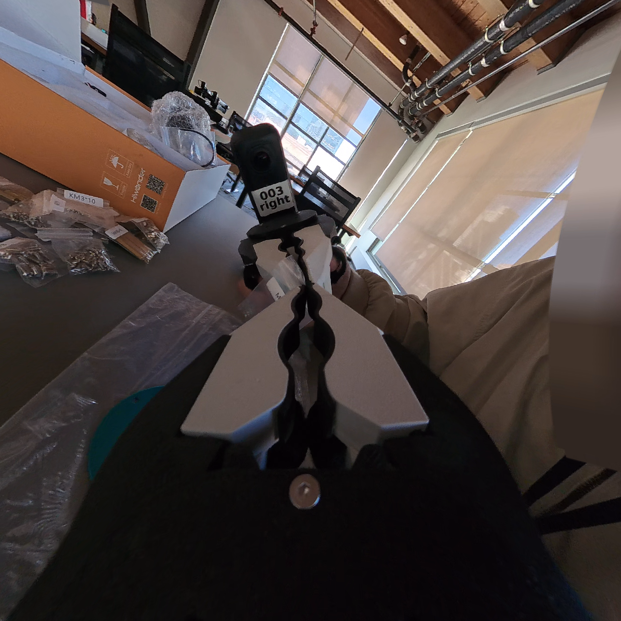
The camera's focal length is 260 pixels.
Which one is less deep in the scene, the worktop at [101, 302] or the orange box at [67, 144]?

Should be the worktop.

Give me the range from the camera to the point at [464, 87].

Depth: 3.677 m.

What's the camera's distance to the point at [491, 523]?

Its depth is about 0.049 m.

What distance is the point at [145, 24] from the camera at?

The camera is 4.616 m from the point at [145, 24].

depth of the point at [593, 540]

I'd say 0.200 m.

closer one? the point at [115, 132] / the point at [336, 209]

The point at [115, 132] is the nearer one.

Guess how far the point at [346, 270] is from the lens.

Close to 0.326 m.

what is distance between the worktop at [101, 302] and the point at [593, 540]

I'd say 0.426 m.

